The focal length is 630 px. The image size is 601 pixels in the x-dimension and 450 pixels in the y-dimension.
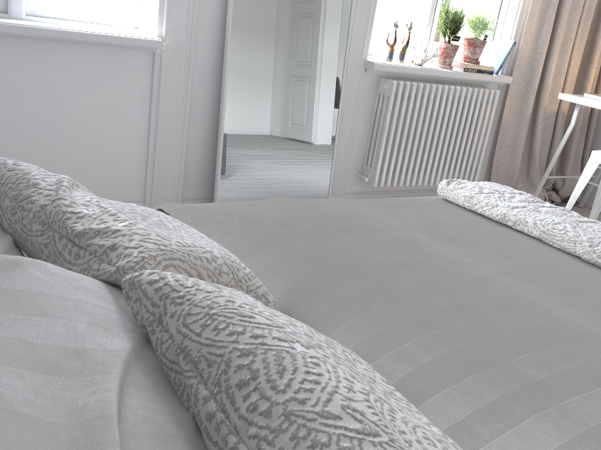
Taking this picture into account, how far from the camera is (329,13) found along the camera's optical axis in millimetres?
3085

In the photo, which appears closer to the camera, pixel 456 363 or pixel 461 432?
pixel 461 432

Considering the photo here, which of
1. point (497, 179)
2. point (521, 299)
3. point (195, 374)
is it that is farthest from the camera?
point (497, 179)

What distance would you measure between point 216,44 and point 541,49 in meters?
2.08

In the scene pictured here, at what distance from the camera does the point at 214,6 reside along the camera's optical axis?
2843mm

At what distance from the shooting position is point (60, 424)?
0.56 metres

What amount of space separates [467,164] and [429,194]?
29cm

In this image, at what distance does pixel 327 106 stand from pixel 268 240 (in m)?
2.03

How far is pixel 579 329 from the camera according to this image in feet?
3.57

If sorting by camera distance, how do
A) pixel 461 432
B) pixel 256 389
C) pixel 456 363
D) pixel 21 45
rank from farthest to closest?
1. pixel 21 45
2. pixel 456 363
3. pixel 461 432
4. pixel 256 389

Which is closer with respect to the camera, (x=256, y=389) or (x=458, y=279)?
(x=256, y=389)

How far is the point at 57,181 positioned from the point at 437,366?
0.69 m

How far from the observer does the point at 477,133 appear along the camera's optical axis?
150 inches

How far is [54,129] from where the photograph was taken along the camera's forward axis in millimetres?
2693

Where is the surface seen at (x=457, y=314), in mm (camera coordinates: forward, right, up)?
(1056, 266, -152)

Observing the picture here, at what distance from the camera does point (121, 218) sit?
942 millimetres

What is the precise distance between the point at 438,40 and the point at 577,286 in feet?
8.38

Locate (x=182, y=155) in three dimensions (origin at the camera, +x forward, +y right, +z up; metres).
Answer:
(3.00, -0.56, 0.33)

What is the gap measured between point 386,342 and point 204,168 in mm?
2263

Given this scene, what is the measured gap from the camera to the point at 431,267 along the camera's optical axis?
1.24 metres

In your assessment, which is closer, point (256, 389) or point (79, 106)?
point (256, 389)

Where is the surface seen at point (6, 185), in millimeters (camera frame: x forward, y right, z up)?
(1047, -482, 65)

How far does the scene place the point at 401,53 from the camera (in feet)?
11.3
